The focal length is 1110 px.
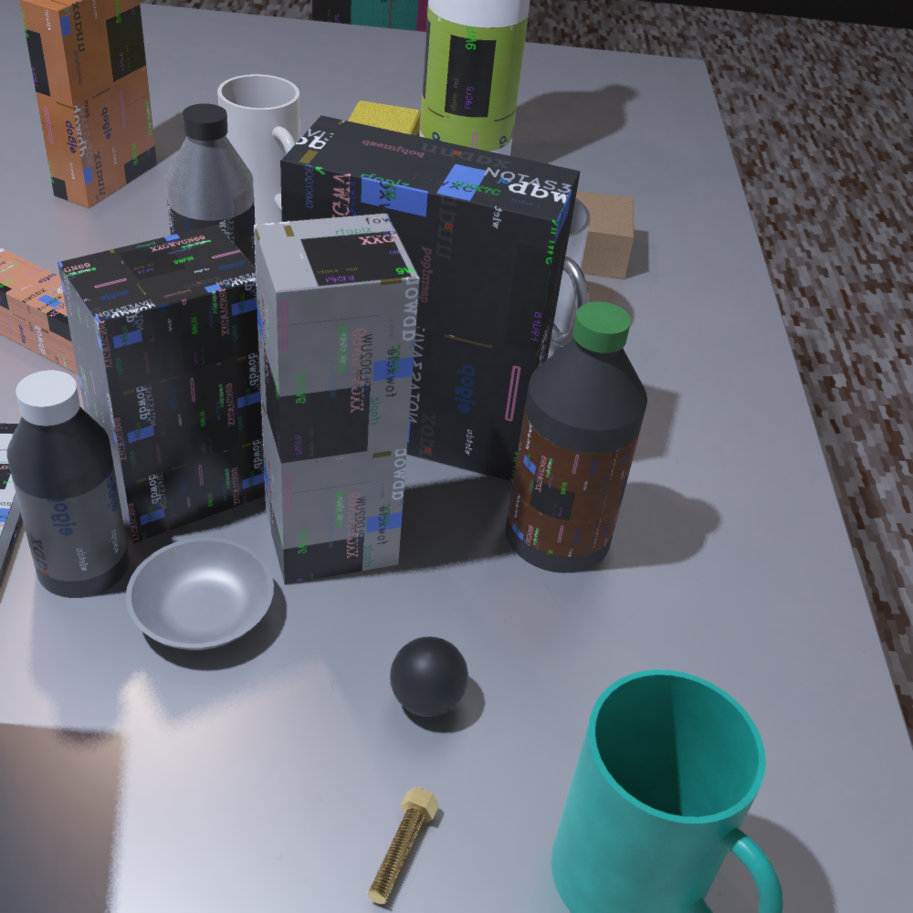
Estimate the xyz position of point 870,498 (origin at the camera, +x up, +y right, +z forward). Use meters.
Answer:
(-0.074, 0.735, 1.976)

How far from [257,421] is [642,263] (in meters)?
0.44

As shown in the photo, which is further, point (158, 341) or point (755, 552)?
point (755, 552)

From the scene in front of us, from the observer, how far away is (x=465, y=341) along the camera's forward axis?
693mm

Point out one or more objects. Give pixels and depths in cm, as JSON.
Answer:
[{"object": "box", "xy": [172, 373], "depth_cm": 62.2}]

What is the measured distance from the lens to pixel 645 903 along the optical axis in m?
0.50

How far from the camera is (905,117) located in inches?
125.79

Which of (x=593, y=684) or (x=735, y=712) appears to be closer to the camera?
(x=735, y=712)

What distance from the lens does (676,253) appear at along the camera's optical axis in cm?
99.6

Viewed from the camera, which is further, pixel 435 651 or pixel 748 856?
pixel 435 651

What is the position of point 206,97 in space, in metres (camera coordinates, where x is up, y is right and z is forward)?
(0.369, -0.257, 1.145)

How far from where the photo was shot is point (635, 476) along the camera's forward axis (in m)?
0.77

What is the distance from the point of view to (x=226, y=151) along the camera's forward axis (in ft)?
2.55

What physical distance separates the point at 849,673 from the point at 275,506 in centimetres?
35.5

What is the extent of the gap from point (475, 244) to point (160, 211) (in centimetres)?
43.5

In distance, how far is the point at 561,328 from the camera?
2.812 ft

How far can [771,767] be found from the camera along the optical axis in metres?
0.61

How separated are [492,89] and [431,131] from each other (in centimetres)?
7.2
